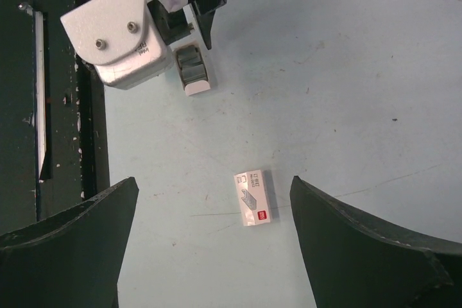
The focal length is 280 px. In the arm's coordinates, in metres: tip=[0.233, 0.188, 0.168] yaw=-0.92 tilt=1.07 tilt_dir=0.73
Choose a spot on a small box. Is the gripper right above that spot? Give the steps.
Small box: pixel (249, 179)
Spot straight below the gripper: (233, 193)
Error right in the image ~ 0.018 m
Error up in the image ~ 0.012 m
Image right, in the arm's axes = (cos(yaw), sin(yaw)) = (cos(-0.92), sin(-0.92)) = (0.606, -0.796)
Image up, in the arm's axes = (-sin(yaw), cos(yaw)) = (0.796, 0.606)
Move = error right * image right + error up * image up = 0.018 * (0.606, -0.796) + 0.012 * (0.796, 0.606) = (0.020, -0.007) m
New position = tip + move = (0.233, 0.188) + (0.020, -0.007) = (0.253, 0.181) m
Distance to move = sqrt(0.020**2 + (-0.007)**2) = 0.021 m
Lined up (within 0.02 m)? 0.021 >= 0.02, so no
